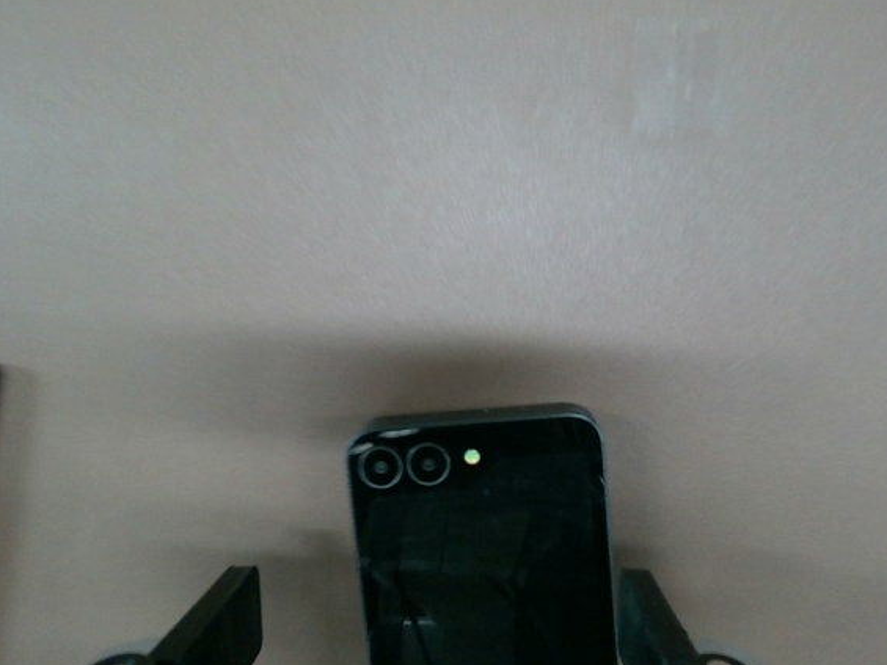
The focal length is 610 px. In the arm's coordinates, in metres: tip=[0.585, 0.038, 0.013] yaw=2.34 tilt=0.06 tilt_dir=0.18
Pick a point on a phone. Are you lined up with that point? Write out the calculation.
Phone: at (479, 507)
Spot straight below the gripper: (440, 583)
Gap right in the image ~ 0.012 m
Gap up in the image ~ 0.022 m
Image right, in the arm's axes = (cos(yaw), sin(yaw)) = (cos(2.34), sin(2.34)) = (-0.696, 0.718)
Image up, in the arm's axes = (-sin(yaw), cos(yaw)) = (-0.718, -0.696)
Move = gap right * image right + gap up * image up = 0.012 * (-0.696, 0.718) + 0.022 * (-0.718, -0.696) = (-0.024, -0.007) m
Goal = tip + move = (0.585, 0.038) + (-0.024, -0.007) = (0.561, 0.031) m
Length of the move = sqrt((-0.024)**2 + (-0.007)**2) = 0.025 m
Lined up (within 0.02 m)? 0.025 >= 0.02, so no
